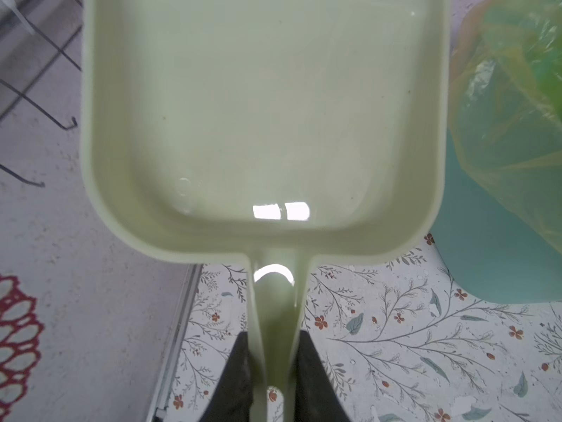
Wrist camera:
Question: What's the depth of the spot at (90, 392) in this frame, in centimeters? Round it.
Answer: about 33 cm

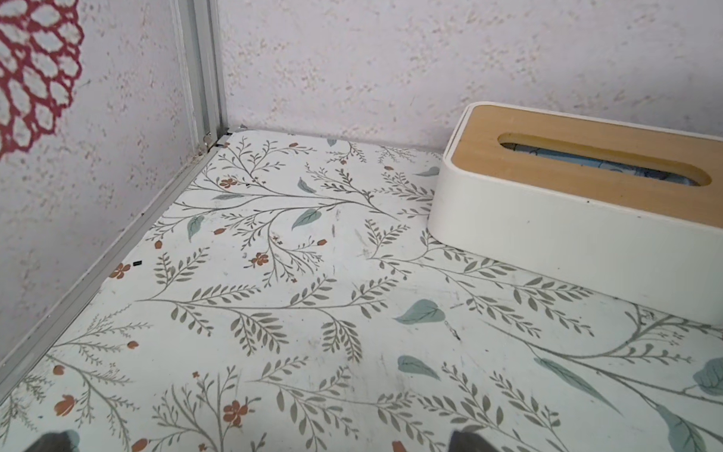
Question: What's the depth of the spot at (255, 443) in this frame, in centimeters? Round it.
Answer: about 20 cm

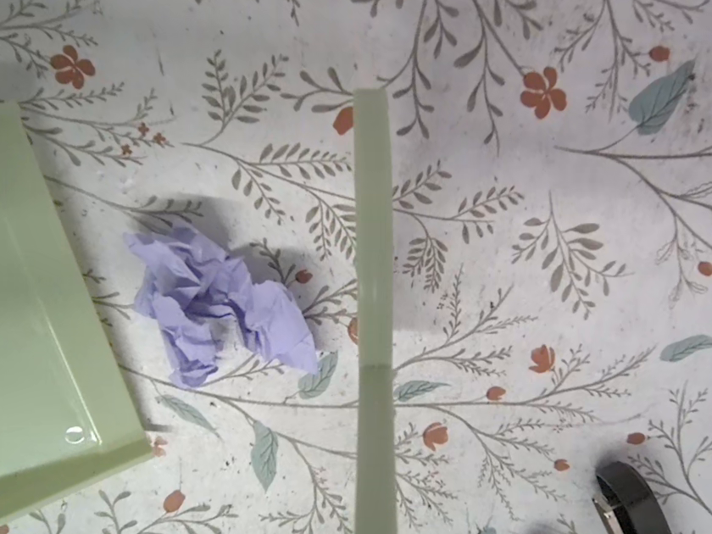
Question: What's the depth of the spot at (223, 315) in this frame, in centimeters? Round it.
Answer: about 23 cm

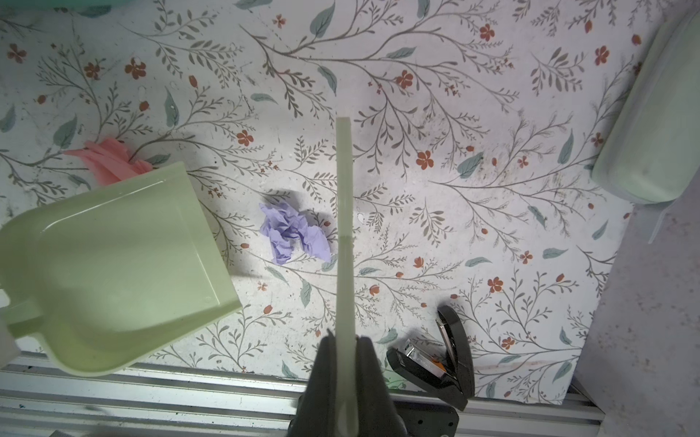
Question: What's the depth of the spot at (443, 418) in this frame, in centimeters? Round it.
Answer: about 31 cm

